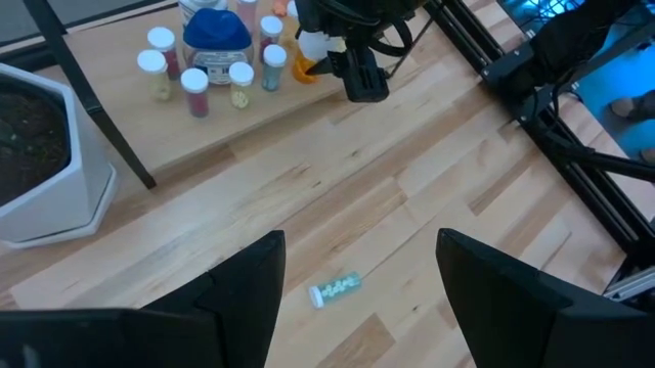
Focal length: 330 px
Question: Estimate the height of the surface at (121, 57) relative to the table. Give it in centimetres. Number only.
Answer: 4.7

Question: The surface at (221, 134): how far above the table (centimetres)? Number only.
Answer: 4.6

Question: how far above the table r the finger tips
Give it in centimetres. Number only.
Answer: 32.3

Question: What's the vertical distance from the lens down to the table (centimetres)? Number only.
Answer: 42.6

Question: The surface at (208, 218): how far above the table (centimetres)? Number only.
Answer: 0.0

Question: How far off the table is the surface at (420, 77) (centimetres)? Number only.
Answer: 0.0

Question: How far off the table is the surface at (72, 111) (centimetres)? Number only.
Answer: 13.9

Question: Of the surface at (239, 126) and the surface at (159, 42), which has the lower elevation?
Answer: surface at (239, 126)

